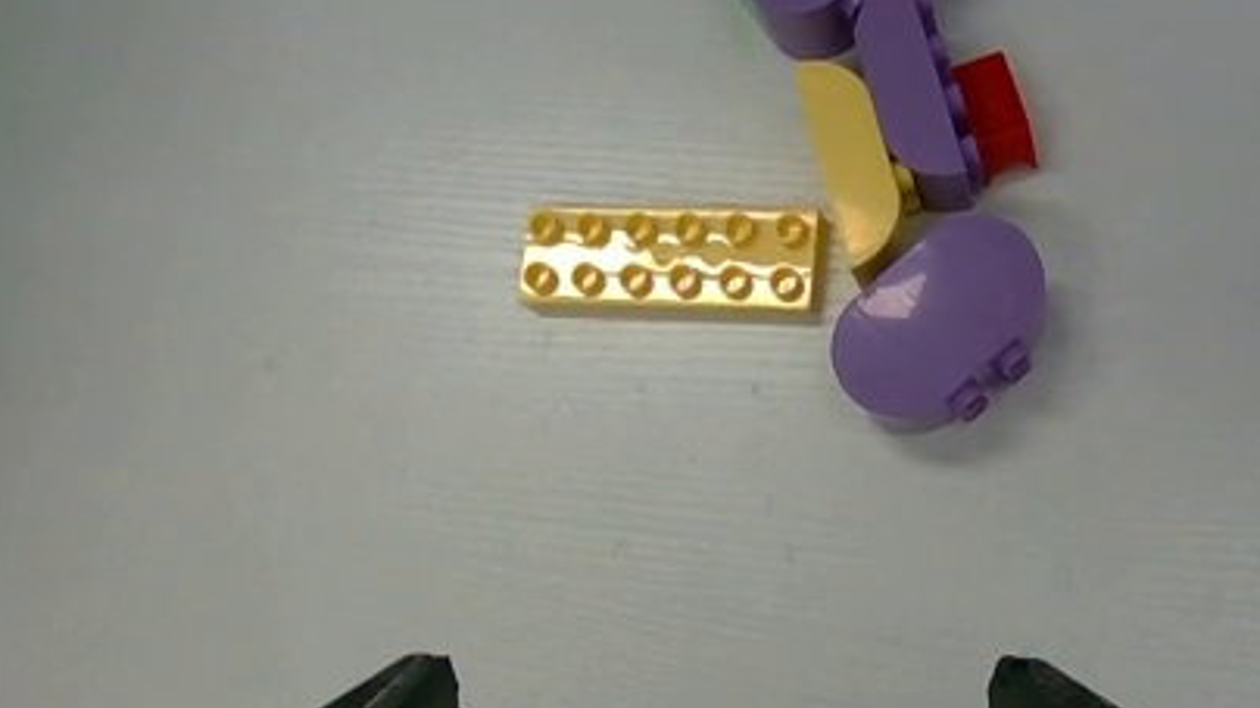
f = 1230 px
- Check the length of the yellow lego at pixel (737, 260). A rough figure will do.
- 10cm
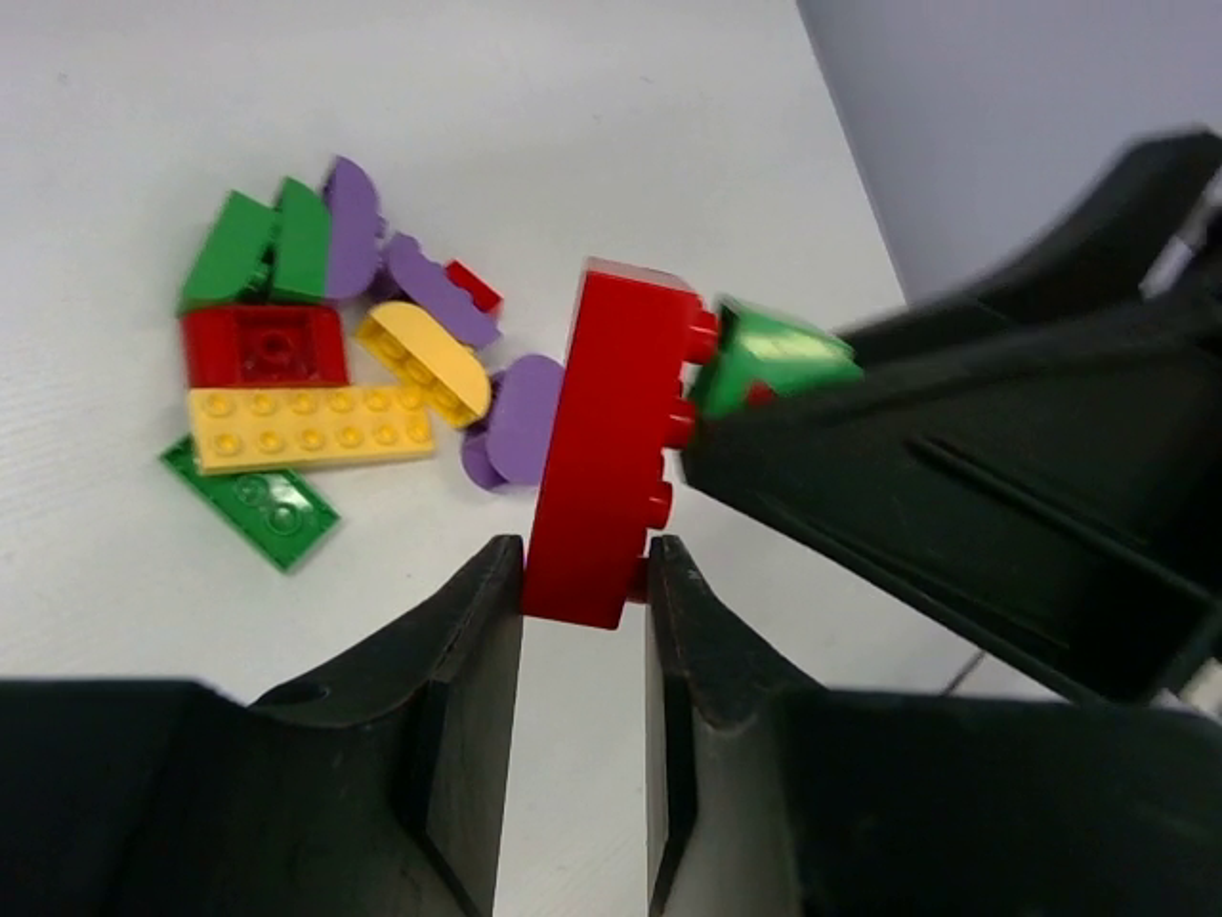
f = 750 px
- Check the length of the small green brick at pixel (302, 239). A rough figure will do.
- 5cm
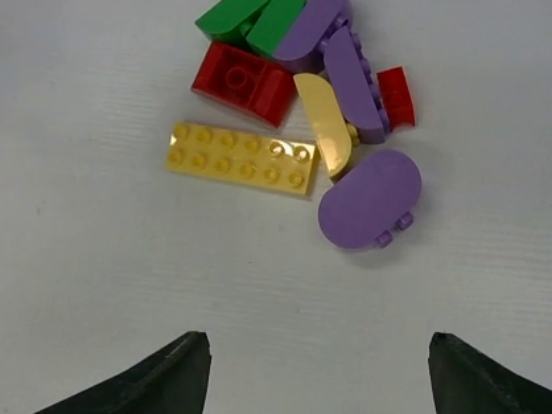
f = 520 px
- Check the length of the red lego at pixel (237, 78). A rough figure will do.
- 6cm
